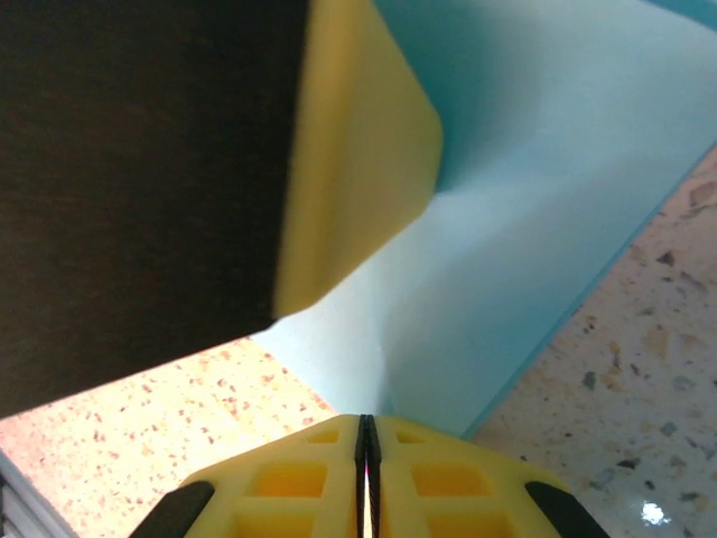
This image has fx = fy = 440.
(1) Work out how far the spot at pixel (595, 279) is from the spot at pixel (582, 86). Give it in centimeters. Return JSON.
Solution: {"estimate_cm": 3}
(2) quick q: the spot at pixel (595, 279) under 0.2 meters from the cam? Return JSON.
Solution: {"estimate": true}
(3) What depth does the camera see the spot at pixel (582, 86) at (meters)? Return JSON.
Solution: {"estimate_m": 0.06}
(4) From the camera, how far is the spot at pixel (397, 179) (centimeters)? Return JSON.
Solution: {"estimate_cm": 6}
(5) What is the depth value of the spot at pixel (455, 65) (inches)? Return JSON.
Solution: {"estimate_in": 3}
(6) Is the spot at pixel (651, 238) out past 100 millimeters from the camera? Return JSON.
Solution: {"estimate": false}
